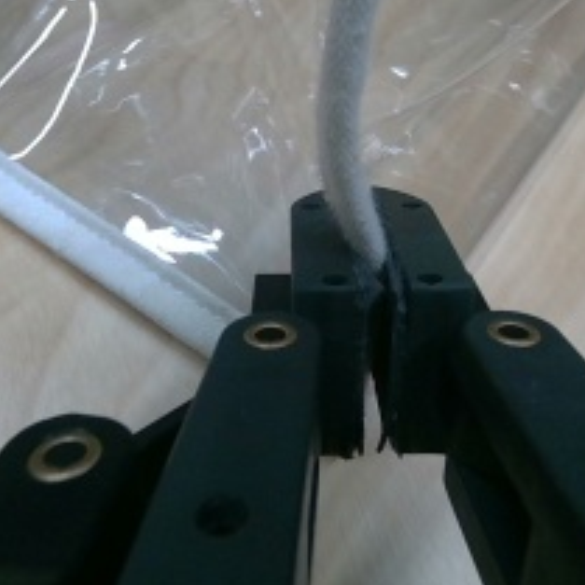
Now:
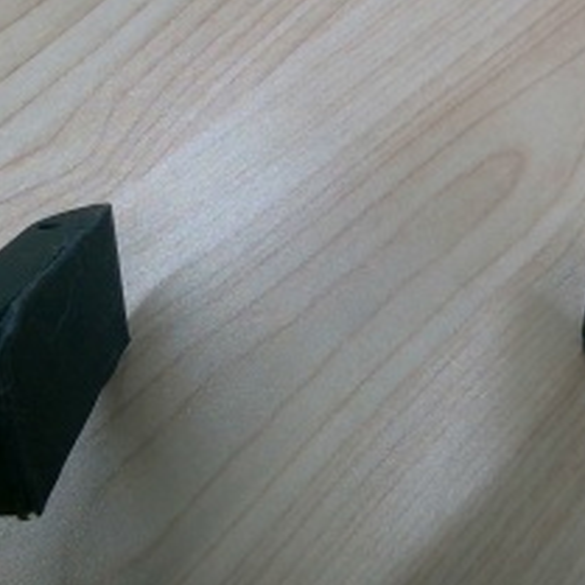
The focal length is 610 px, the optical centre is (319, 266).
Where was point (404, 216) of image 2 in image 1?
out of view
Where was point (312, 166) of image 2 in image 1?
out of view
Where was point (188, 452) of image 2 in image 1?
out of view
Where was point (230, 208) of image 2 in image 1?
out of view
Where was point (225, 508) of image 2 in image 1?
out of view
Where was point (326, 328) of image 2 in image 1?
out of view
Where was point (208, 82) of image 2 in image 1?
out of view
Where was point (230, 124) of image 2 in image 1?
out of view
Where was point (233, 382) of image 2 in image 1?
out of view
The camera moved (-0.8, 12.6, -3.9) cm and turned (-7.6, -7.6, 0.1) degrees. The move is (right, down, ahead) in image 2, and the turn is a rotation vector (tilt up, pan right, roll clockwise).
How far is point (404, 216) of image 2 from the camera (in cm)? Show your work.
In image 1: out of view, so can't triangulate
Depth ≈ 12.1 cm
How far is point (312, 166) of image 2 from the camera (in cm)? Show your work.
In image 1: out of view, so can't triangulate
Depth ≈ 12.5 cm
